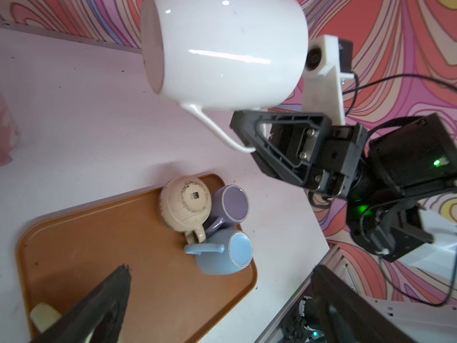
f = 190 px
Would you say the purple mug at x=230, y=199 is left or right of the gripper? right
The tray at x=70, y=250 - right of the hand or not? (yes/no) no
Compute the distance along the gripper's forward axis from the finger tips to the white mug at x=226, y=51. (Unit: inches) 2.7 inches
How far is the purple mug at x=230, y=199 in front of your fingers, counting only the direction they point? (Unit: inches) 10.3 inches
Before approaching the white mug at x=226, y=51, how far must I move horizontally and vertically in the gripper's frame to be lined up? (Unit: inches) 0.1 inches to the right, 3.7 inches up
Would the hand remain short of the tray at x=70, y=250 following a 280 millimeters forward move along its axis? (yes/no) no
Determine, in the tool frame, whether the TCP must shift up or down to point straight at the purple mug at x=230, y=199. down
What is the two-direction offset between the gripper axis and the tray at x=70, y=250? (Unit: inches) 9.0 inches to the left, 5.8 inches down
